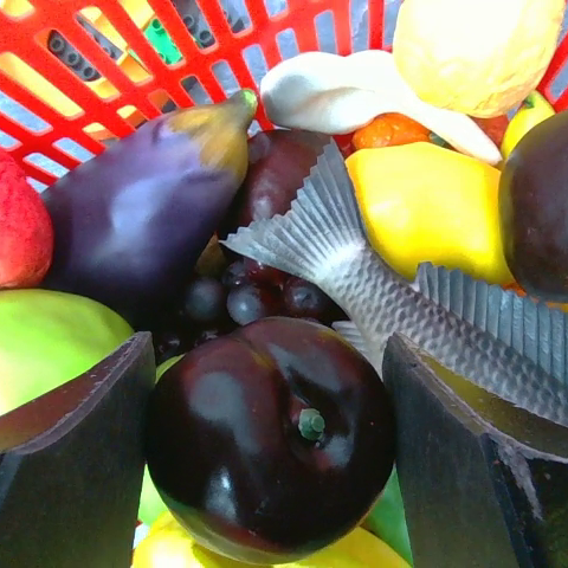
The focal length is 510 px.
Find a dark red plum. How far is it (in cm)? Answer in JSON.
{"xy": [264, 439], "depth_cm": 11.1}
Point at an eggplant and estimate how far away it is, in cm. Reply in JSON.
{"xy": [135, 201], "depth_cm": 19.8}
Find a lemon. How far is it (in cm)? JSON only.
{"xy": [431, 201], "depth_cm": 18.7}
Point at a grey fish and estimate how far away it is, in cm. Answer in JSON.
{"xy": [419, 297], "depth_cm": 18.0}
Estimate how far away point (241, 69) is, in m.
0.21
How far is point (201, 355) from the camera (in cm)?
12.6
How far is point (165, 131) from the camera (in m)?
0.20
